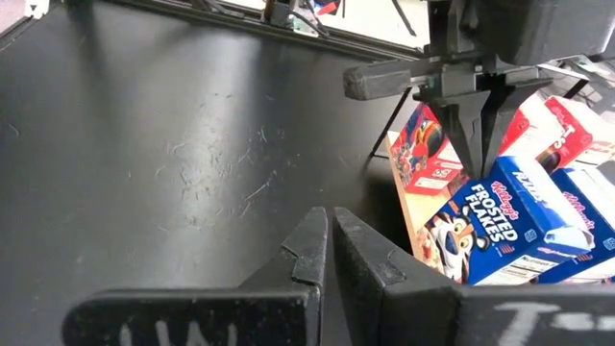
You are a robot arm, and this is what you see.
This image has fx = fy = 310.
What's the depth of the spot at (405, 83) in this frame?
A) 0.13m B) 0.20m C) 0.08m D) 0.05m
B) 0.20m

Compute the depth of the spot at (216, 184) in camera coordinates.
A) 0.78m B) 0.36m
B) 0.36m

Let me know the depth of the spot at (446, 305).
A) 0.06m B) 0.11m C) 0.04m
C) 0.04m

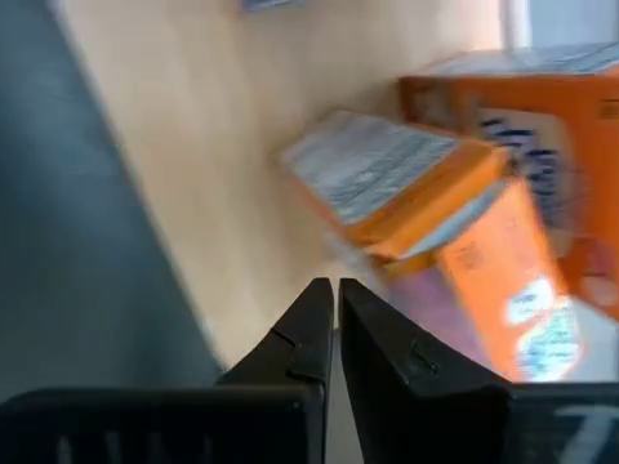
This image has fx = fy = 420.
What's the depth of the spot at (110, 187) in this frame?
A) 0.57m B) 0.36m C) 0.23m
C) 0.23m

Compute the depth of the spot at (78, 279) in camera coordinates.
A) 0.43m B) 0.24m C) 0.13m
B) 0.24m

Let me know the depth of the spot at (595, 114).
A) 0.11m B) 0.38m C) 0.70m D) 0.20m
A) 0.11m

